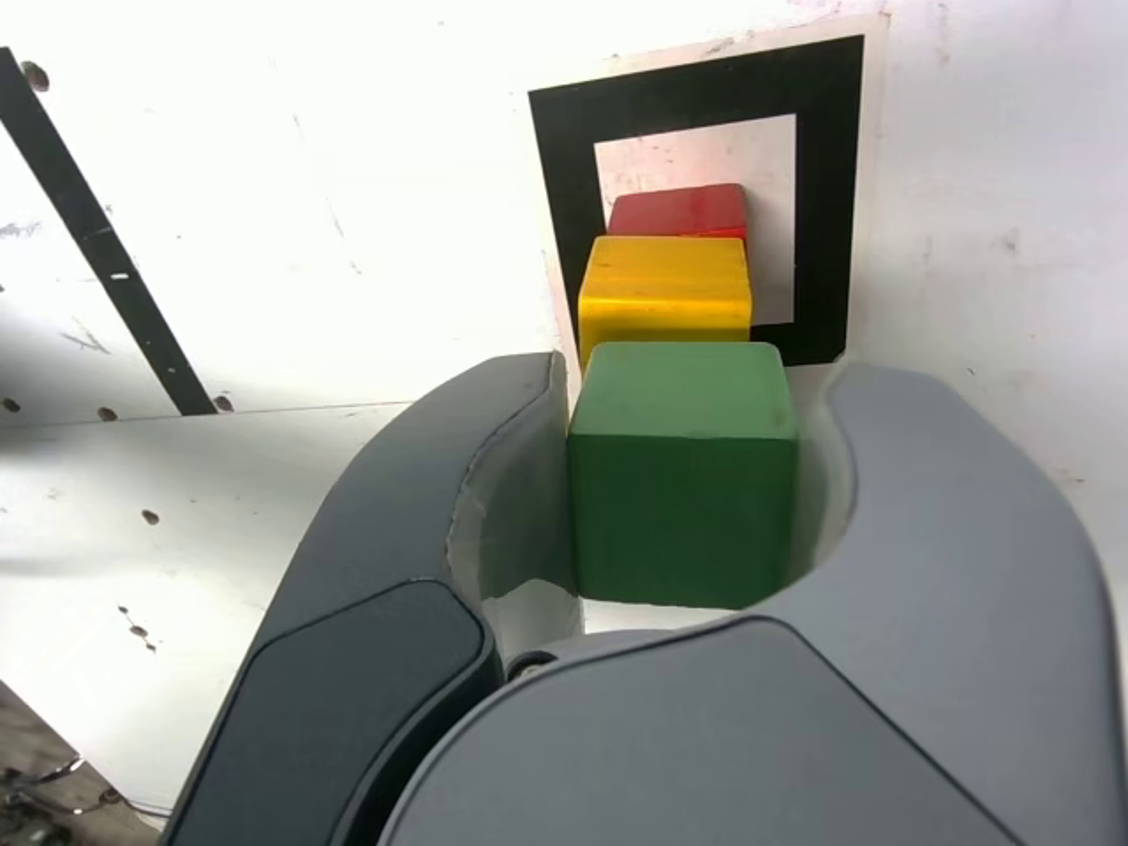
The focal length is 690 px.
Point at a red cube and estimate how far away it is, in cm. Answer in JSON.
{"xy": [711, 210], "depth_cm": 20.5}
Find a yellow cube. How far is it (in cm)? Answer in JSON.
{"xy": [653, 289], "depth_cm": 15.9}
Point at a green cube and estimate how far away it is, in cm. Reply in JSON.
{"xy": [711, 536], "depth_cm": 11.7}
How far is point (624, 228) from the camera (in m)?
0.204
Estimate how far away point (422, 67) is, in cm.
21.3
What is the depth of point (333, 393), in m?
0.294
